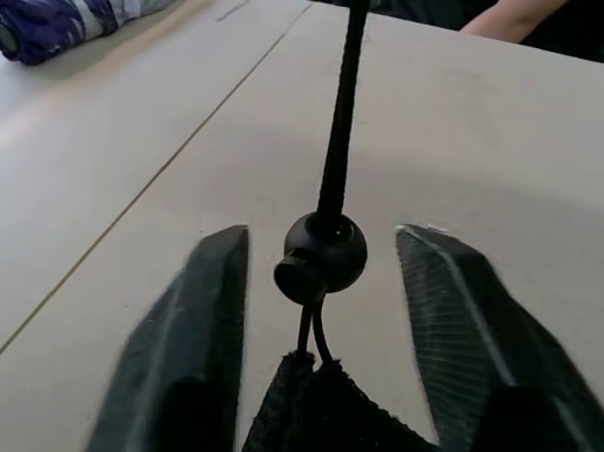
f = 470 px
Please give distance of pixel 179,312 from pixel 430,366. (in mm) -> 47 mm.
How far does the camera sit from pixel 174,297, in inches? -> 2.8 in.
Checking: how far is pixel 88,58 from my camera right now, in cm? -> 36.6 cm.
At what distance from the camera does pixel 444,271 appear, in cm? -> 8.0 cm.
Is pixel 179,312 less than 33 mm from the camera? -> Nope.
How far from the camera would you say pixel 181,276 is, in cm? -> 7.5 cm.
